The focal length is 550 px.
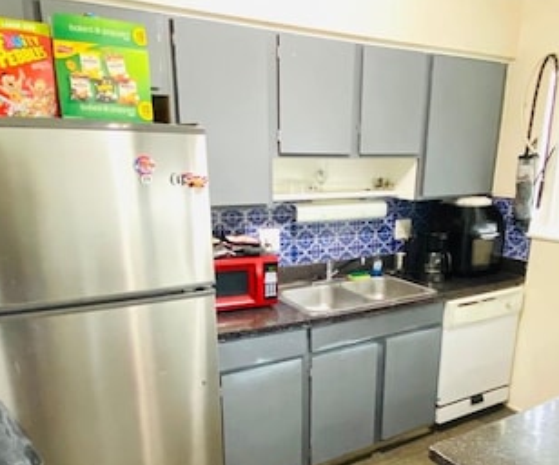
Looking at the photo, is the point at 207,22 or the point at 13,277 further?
the point at 207,22

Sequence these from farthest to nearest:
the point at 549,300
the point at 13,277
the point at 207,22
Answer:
the point at 549,300, the point at 207,22, the point at 13,277

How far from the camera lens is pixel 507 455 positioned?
107cm

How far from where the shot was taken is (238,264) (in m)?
2.46

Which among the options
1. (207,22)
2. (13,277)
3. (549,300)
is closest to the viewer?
(13,277)

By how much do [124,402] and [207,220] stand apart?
26.5 inches

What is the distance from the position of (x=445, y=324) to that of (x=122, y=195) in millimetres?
1725

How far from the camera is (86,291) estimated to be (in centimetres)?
182

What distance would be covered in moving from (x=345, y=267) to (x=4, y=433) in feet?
6.17

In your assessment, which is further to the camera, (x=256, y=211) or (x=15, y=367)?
(x=256, y=211)

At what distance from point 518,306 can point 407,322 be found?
0.82 meters

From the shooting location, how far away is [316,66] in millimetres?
2604

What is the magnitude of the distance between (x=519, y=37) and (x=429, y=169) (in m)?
0.90

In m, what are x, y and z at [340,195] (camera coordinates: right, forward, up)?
(0.34, 2.94, 0.18)

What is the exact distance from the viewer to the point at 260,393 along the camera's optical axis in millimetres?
2312

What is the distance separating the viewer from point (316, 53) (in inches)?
102

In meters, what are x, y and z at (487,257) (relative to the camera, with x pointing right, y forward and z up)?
(1.21, 3.04, -0.14)

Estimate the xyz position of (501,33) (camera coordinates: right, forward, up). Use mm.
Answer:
(1214, 2979, 1059)

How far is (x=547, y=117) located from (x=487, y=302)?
104cm

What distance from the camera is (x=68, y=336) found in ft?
5.92

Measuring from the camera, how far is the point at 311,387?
2433 millimetres

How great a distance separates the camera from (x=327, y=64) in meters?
2.62
